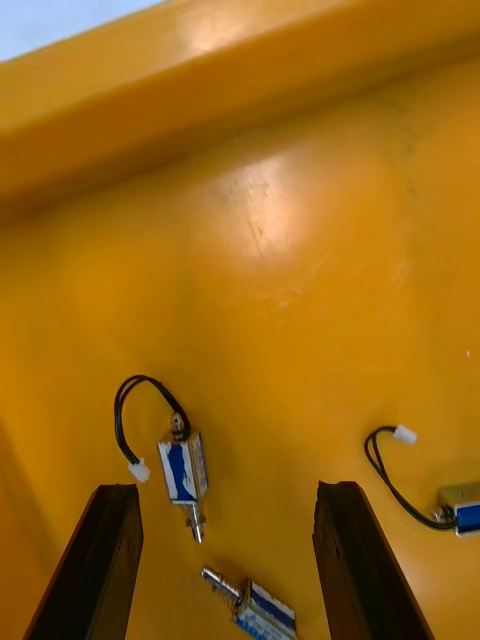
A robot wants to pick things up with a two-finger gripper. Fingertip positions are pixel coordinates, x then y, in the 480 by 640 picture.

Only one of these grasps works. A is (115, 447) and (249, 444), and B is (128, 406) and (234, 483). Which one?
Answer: A

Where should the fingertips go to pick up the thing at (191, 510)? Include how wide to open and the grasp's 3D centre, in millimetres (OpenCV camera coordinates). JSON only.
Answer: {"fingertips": [[125, 462], [243, 496]], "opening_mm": 56, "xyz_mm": [-21, 77, 178]}

